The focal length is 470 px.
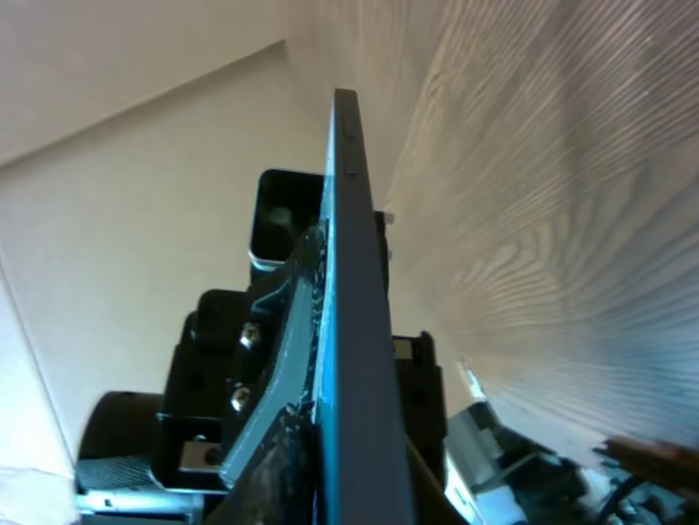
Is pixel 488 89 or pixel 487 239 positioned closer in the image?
pixel 488 89

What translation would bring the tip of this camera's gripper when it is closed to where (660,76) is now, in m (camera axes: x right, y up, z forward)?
(0.135, 0.116, 0.108)

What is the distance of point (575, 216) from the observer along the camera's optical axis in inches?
12.34

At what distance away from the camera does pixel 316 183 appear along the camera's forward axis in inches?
8.23

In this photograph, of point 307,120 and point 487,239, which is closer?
point 487,239

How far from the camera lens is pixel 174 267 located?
2.976 feet

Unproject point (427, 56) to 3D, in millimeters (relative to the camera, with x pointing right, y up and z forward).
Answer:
(65, 171, 389)

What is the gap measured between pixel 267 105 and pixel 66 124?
36.6 cm

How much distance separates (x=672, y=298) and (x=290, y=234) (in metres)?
0.222

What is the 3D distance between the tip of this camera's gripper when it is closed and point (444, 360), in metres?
0.830

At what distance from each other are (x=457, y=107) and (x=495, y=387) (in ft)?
1.574

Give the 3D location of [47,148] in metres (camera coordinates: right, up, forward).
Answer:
(-0.600, 0.227, 0.935)

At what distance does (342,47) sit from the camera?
1.892 ft

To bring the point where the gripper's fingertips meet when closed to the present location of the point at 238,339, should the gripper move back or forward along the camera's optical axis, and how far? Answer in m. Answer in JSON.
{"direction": "forward", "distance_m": 0.085}

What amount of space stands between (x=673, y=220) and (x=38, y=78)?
84.3cm

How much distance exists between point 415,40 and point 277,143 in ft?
1.907

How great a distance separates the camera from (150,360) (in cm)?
88.0

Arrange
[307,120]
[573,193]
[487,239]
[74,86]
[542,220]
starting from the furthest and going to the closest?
[307,120] → [74,86] → [487,239] → [542,220] → [573,193]

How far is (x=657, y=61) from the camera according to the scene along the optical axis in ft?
0.660

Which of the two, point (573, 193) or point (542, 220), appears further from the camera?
point (542, 220)

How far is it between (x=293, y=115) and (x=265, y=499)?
3.112 feet

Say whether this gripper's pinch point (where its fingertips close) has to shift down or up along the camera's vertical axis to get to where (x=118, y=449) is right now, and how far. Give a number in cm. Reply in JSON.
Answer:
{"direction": "down", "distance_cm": 4.8}

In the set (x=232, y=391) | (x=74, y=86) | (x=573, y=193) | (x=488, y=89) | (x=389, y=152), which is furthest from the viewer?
(x=74, y=86)

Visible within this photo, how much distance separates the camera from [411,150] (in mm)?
542

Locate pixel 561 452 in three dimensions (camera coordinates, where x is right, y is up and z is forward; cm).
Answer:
(26.8, -24.0, 59.2)

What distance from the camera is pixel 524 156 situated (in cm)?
33.2

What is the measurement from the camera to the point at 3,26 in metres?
0.611
